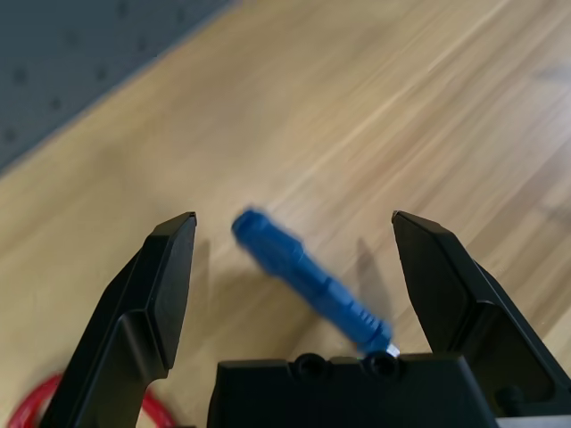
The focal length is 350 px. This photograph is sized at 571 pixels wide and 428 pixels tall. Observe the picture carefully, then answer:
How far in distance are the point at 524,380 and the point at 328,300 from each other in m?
0.087

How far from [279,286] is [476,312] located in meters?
0.098

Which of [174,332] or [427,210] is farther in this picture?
[427,210]

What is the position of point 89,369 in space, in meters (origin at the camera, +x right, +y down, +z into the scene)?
(-0.034, 0.027, 0.061)

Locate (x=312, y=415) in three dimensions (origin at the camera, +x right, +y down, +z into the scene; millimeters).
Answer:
(4, 32, 57)

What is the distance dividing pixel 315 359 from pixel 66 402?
0.140ft

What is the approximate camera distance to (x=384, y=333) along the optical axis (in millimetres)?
151

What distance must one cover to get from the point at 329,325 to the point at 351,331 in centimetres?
1.4

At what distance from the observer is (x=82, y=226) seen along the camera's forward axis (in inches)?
6.83

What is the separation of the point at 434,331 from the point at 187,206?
0.124 meters

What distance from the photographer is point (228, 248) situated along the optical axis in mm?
171

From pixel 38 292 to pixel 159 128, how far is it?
99 millimetres

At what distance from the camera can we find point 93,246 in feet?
0.564

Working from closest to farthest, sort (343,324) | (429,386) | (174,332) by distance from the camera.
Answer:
(429,386) → (174,332) → (343,324)

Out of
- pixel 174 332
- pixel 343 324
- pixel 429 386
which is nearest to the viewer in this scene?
pixel 429 386

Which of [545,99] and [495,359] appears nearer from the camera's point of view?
[495,359]

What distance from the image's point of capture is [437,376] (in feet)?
0.203

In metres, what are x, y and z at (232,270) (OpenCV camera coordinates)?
(-0.026, 0.026, 0.169)

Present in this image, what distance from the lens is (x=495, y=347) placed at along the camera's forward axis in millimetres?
80

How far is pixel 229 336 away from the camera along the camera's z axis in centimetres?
16.3

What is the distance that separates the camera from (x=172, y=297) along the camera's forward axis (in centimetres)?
9.2

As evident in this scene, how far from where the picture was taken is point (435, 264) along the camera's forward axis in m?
0.100

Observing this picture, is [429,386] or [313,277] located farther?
[313,277]
